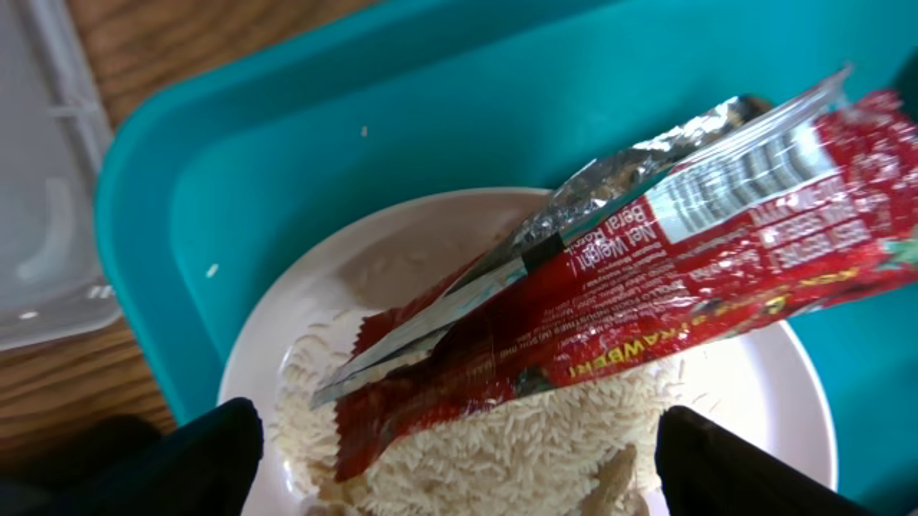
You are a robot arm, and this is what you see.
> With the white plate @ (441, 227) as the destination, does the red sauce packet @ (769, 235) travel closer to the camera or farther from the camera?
farther
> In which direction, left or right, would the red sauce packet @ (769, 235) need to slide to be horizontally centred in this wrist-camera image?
left
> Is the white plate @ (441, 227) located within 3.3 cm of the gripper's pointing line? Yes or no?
Yes
